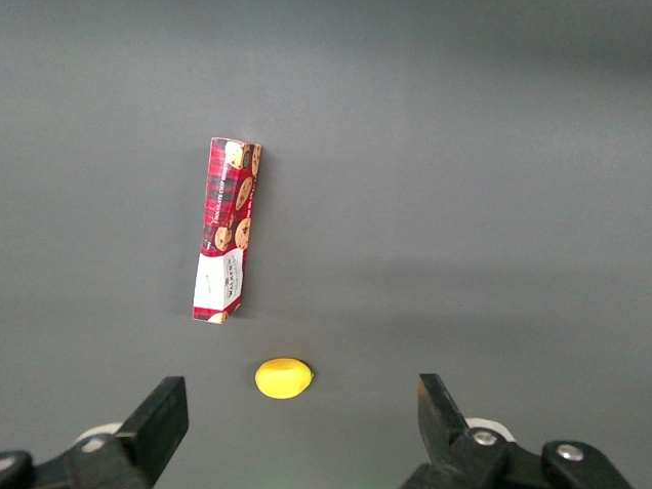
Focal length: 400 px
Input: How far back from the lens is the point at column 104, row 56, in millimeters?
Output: 515 mm from the camera.
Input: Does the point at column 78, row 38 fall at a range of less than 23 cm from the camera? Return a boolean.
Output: False
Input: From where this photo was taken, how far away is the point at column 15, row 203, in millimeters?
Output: Around 551 mm.
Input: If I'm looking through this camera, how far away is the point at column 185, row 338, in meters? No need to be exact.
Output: It's 0.59 m away.
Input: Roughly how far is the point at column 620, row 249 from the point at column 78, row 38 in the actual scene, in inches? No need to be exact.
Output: Approximately 31 in.
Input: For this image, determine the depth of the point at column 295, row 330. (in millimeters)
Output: About 593 mm from the camera.
